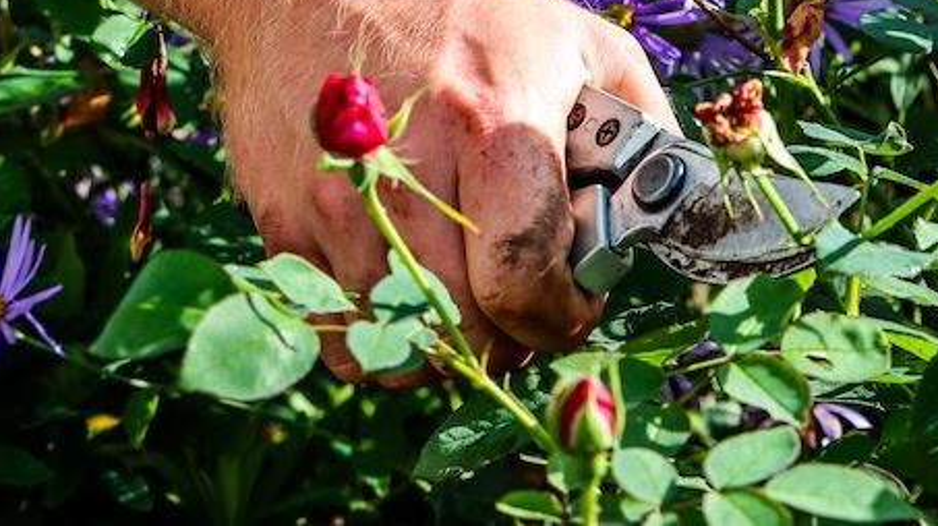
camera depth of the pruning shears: 831 mm.
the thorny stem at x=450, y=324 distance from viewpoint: 718 mm.
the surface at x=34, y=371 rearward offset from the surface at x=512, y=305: 300 mm.
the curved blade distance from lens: 817 mm.
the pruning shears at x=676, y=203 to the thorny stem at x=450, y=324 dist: 126 mm.
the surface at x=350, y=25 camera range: 884 mm.
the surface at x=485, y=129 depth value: 840 mm.
